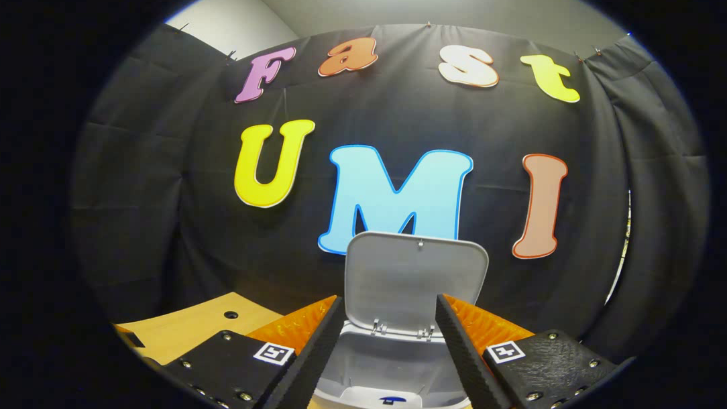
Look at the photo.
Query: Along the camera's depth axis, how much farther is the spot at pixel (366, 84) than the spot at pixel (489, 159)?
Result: 11.3 centimetres
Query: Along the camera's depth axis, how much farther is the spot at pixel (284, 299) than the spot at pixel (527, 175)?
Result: 22.9 centimetres
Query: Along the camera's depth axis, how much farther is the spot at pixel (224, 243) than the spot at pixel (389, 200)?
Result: 19.9 centimetres
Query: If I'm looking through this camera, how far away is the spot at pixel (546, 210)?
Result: 38.1 centimetres
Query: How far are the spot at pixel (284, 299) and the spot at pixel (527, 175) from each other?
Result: 83.0 centimetres
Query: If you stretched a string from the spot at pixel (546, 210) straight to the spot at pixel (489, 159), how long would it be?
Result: 21.4 centimetres
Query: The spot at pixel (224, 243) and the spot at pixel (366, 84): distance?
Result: 78.2 centimetres
